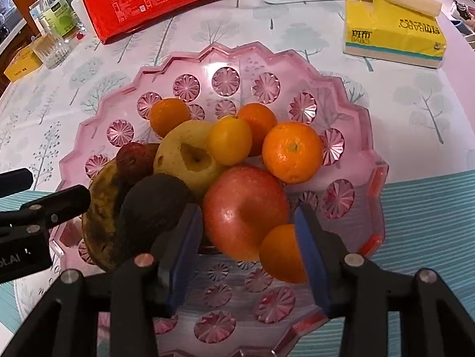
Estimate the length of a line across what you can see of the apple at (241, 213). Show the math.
True size ≈ 6.3 cm
Endpoints: (215, 246), (272, 175)
Apparent size = √((272 − 215)² + (246 − 175)²) = 91 px
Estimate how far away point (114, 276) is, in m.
0.07
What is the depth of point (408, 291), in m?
0.06
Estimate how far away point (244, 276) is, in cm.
17.6
